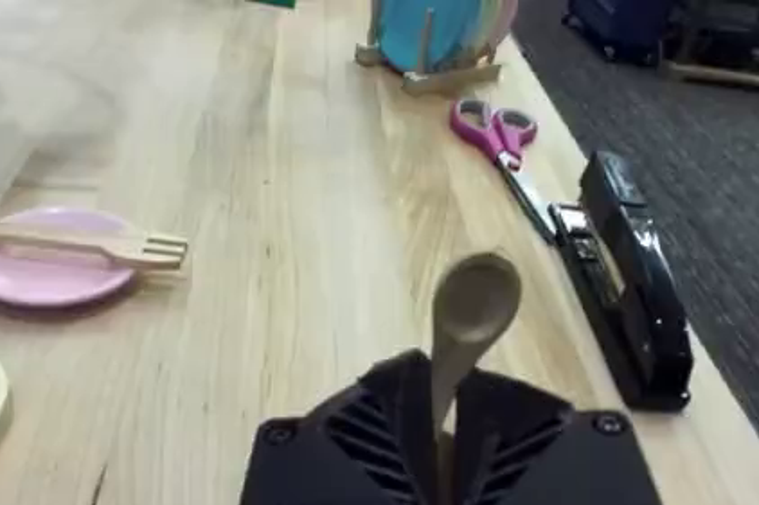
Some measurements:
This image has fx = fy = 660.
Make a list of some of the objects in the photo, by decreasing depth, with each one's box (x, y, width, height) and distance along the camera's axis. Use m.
wooden dish rack: [354, 0, 148, 95]; 0.624 m
pink scissors: [450, 99, 106, 145]; 0.541 m
black stapler: [550, 151, 144, 261]; 0.397 m

